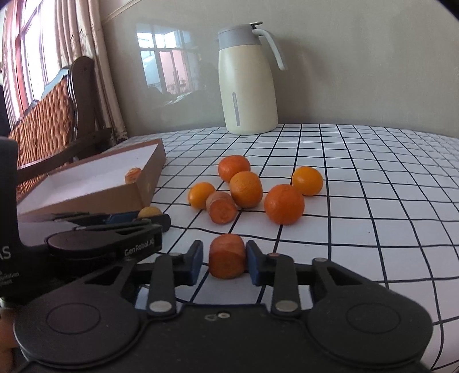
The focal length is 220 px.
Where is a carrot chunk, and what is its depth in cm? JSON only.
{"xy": [227, 259], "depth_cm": 13.3}
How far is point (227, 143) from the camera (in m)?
0.455
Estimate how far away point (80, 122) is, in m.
0.632
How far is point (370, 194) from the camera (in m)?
0.211
